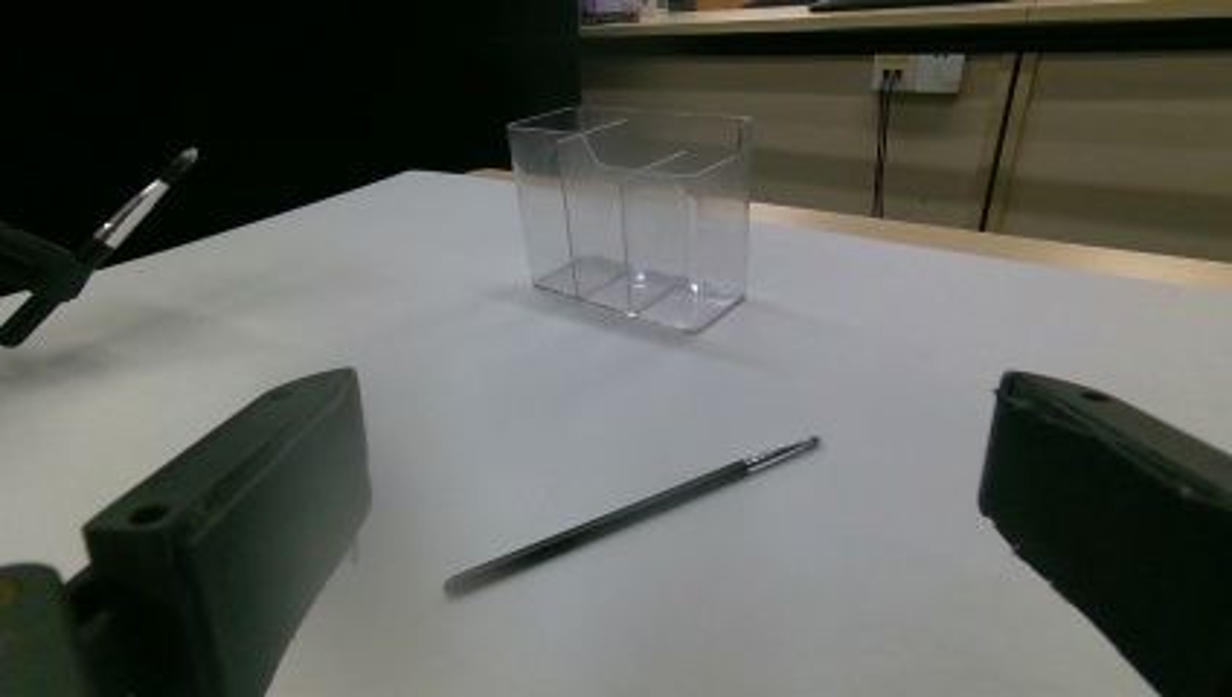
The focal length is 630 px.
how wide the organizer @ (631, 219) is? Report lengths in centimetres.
13.2
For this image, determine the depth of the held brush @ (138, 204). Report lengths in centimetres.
35.1
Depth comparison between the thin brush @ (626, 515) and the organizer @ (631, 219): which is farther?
organizer
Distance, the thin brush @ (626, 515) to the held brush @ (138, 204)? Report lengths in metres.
0.331
